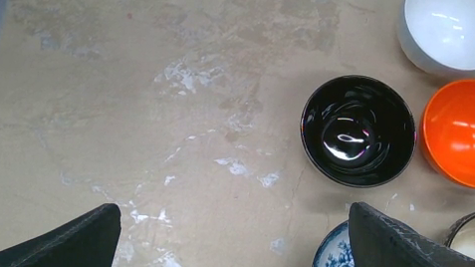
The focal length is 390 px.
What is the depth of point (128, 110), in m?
0.424
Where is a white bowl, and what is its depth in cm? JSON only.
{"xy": [456, 21], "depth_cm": 43.5}
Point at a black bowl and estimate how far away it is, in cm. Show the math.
Pixel: (356, 124)
Edges: (301, 131), (415, 131)
Apparent size = 415 - 301 = 114 px
True size: about 11.2 cm
Depth = focal length * true size / apparent size = 390 * 11.2 / 114 = 38.3 cm
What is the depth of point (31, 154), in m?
0.408
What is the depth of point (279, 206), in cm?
40.7
